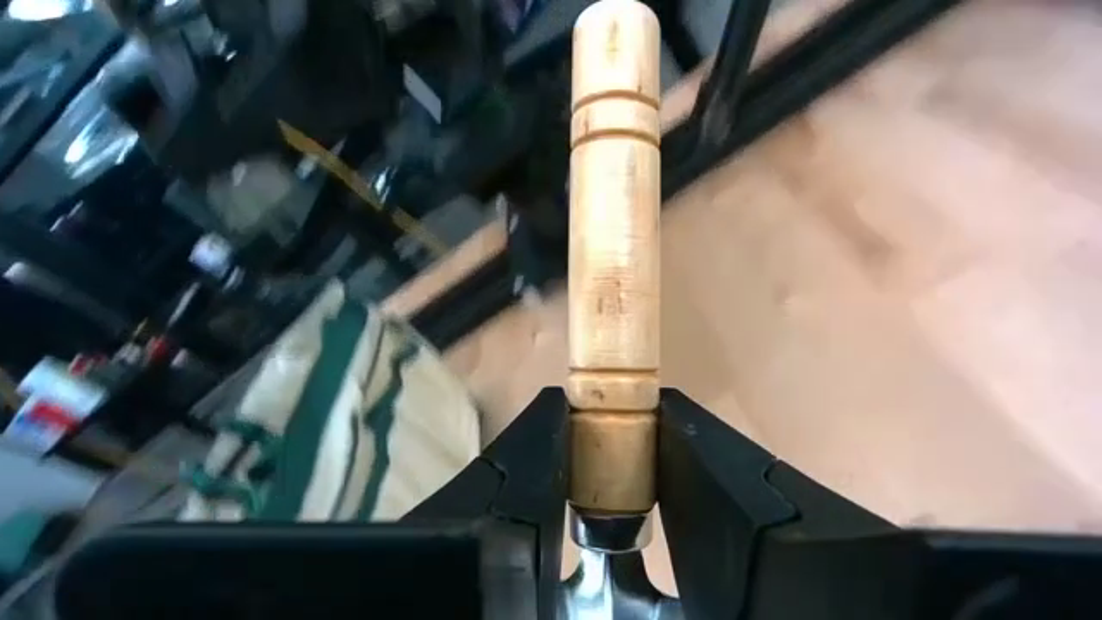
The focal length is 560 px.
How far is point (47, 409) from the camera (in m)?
2.06
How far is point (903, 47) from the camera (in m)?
0.41
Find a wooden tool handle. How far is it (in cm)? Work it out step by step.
Position in the image: (613, 102)
Endpoints: (570, 256), (658, 256)
Apparent size = 658 - 570 = 88 px
Real size ≈ 1.6 cm
Distance from the camera = focal length × real size / apparent size = 560 × 1.6 / 88 = 10.2 cm
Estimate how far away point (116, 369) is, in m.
2.12
